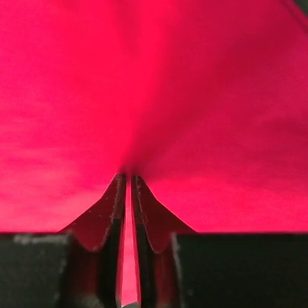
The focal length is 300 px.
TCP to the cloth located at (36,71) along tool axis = 2.0 cm
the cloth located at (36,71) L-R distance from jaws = left 3.7 cm
